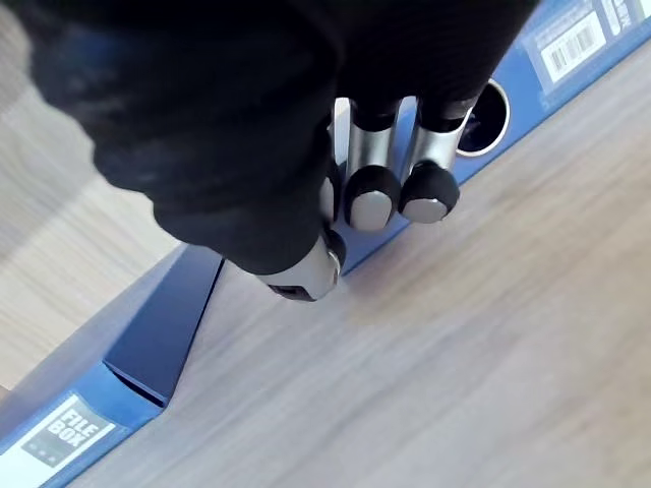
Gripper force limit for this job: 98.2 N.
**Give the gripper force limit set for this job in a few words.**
98.2 N

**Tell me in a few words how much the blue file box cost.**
Can't tell from the photo.

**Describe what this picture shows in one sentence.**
A black robotic hand with silver-tipped fingers reaches over blue file boxes on a light wood-grain surface.

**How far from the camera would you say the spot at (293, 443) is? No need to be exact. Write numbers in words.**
Ten centimetres.

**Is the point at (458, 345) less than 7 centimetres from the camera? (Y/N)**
N.

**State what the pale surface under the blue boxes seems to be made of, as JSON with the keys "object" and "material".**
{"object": "pale surface", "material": "wood or wood-look laminate"}

